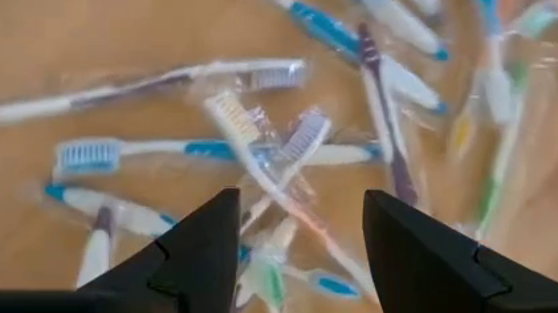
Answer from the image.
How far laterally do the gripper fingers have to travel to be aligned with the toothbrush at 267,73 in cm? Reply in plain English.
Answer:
0.7 cm to the left, more or less.
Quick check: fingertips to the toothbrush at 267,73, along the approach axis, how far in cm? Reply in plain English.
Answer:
Around 13.9 cm to go.
